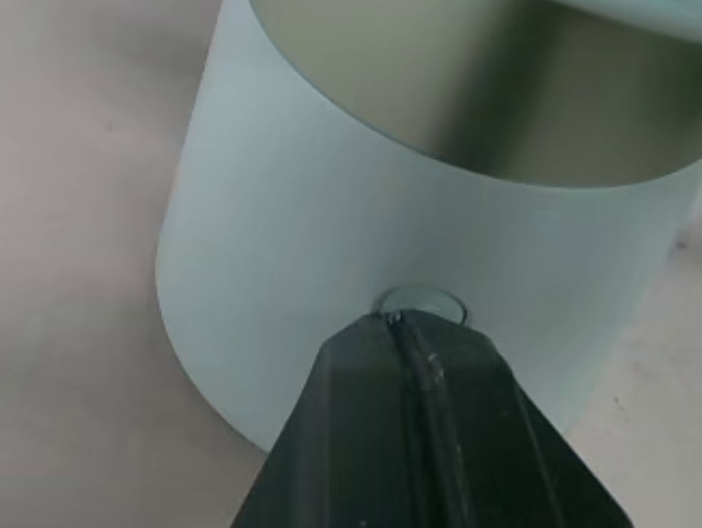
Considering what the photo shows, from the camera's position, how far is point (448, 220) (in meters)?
0.10

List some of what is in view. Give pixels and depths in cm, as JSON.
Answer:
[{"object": "base button", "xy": [418, 300], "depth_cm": 10.1}]

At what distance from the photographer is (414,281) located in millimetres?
100

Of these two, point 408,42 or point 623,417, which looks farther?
point 623,417

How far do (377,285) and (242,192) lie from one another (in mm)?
21

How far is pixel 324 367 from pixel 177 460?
0.05 m

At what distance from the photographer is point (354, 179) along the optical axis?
97mm

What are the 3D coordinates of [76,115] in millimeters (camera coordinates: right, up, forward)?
(-53, 29, 164)

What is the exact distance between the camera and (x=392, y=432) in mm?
69

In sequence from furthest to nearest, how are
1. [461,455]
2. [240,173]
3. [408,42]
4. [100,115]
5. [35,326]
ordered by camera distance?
[100,115]
[35,326]
[240,173]
[408,42]
[461,455]

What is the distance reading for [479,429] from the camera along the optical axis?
6.8cm

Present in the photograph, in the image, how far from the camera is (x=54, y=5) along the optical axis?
183mm

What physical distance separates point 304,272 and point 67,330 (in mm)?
49

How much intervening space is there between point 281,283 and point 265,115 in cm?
2.1

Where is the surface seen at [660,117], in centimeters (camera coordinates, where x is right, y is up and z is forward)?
(3.2, 1.5, 8.8)

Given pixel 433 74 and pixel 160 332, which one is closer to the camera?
pixel 433 74

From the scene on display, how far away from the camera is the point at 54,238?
0.476ft

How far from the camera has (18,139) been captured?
15.8cm
